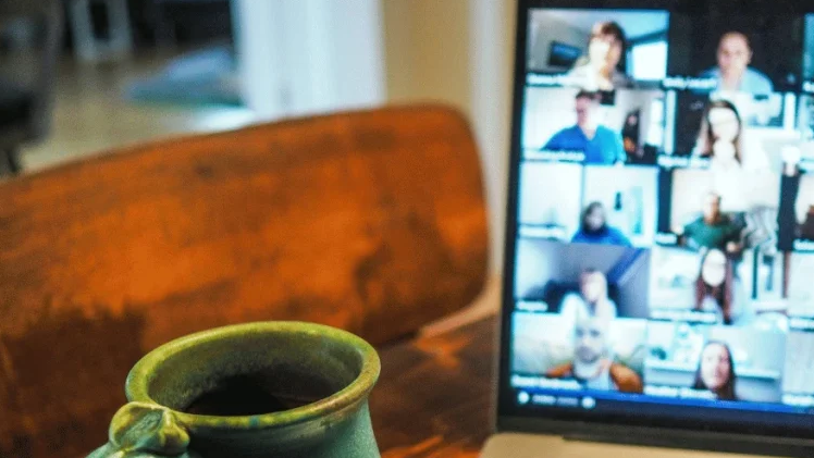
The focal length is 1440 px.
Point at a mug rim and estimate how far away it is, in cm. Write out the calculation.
Location: (272, 418)
Edges: (125, 382), (380, 373)
Size in the image = sqrt((380 - 125)**2 + (382 - 373)**2) = 255 px
Physical size ~ 8.4 cm
Depth = focal length * physical size / size in the image = 1440 * 8.4 / 255 = 47.4 cm
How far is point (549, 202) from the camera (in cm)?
62.8
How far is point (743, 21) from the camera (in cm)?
60.8
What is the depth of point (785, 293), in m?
0.62
